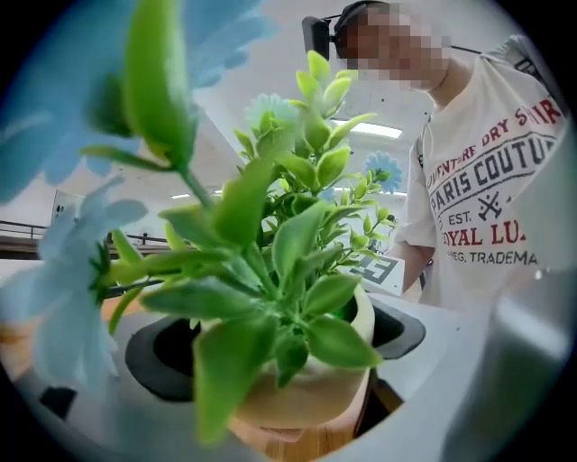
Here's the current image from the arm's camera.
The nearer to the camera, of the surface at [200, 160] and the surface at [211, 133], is the surface at [211, 133].
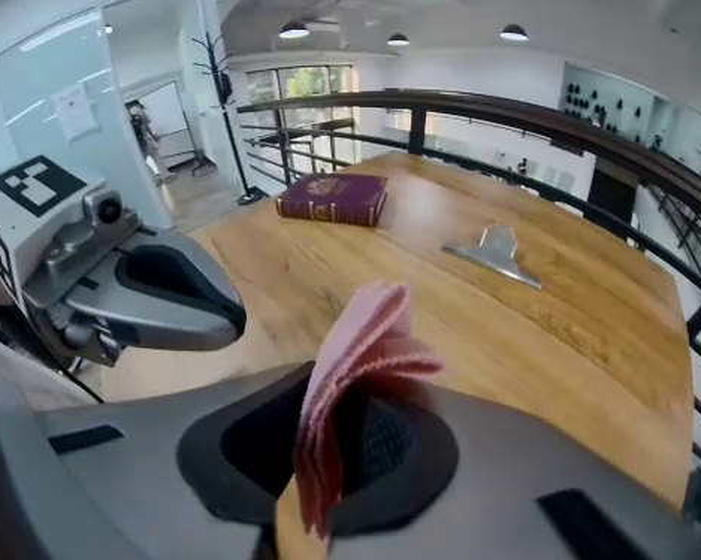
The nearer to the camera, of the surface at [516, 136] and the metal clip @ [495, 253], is the metal clip @ [495, 253].
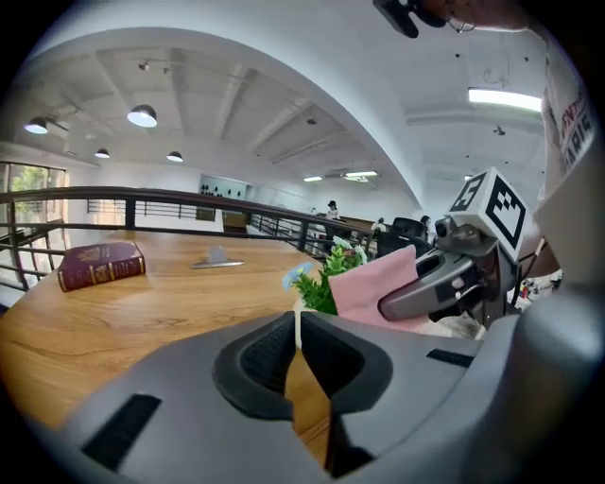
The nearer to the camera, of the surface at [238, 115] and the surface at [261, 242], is the surface at [261, 242].
